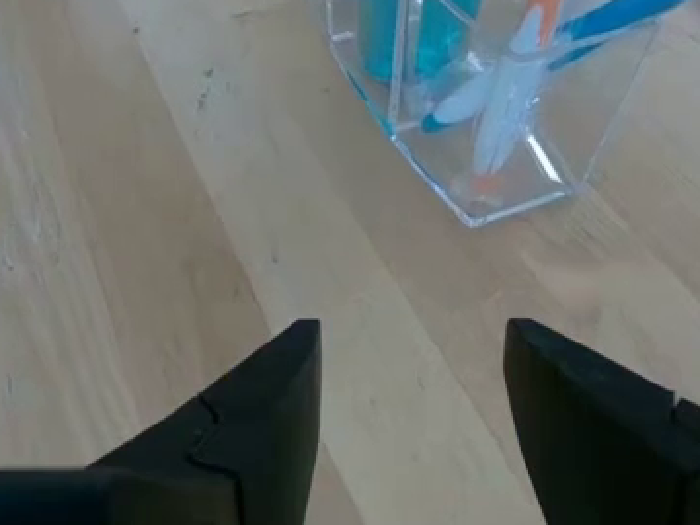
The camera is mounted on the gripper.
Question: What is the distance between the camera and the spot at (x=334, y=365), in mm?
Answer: 204 mm.

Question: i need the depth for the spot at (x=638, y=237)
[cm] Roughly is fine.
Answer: 24 cm.

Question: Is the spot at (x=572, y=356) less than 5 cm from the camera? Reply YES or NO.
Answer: NO.

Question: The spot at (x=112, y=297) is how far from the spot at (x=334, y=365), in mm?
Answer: 81 mm.

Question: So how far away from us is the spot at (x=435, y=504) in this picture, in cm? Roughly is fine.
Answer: 18 cm.

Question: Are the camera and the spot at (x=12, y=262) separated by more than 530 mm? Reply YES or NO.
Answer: NO.

